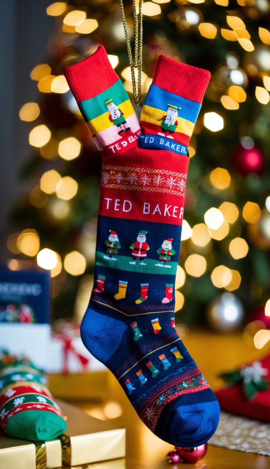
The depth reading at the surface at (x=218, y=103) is 128.9cm.
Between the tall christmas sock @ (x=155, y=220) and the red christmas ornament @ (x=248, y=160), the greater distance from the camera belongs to the red christmas ornament.
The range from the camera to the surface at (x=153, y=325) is 78.6cm.
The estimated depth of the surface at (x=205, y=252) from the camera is 148.2cm.
